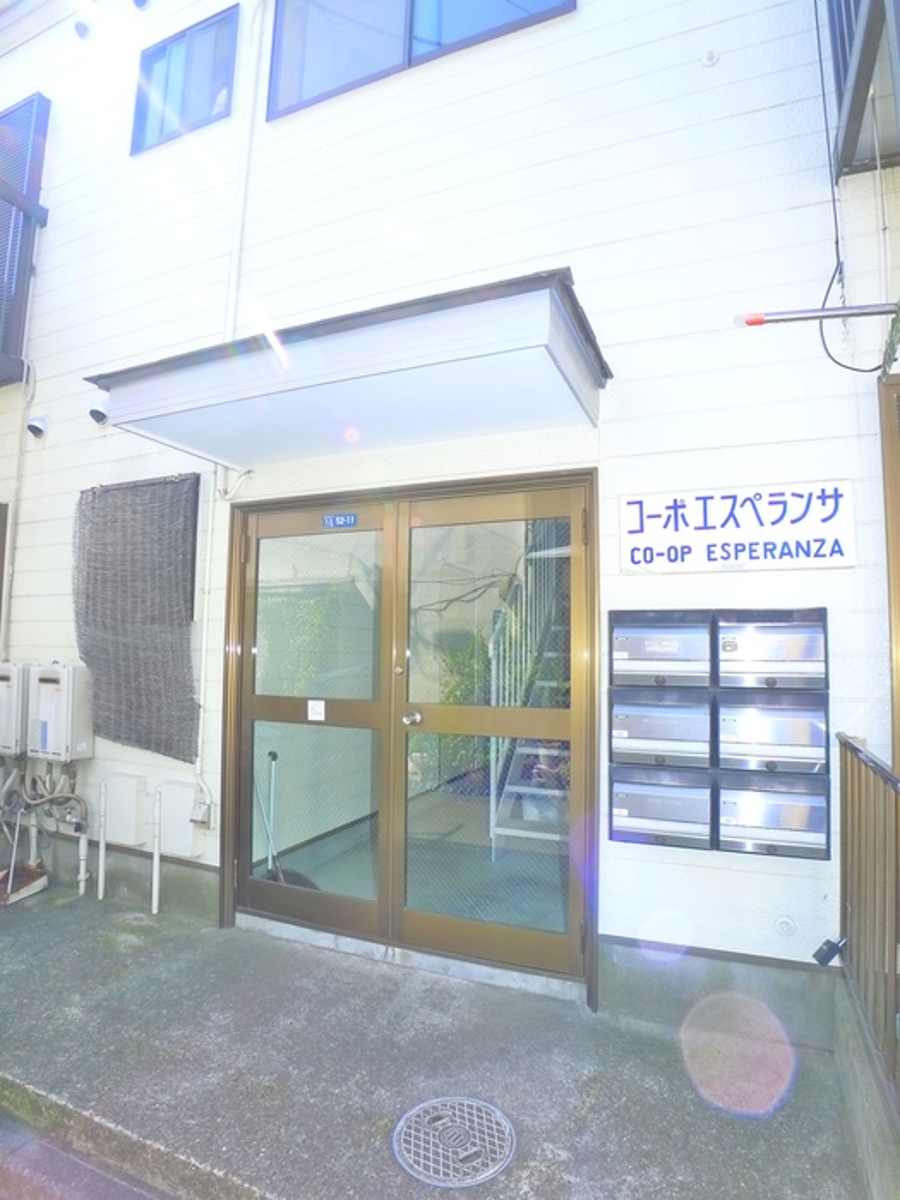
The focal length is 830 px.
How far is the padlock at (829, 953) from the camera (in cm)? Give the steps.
Edges: (845, 938), (818, 965)
Real span ≈ 12.1 cm
Apparent span = √((845 − 818)² + (965 − 938)²) = 38 px
Depth = focal length × real span / apparent span = 830 × 12.1 / 38 = 264.3 cm
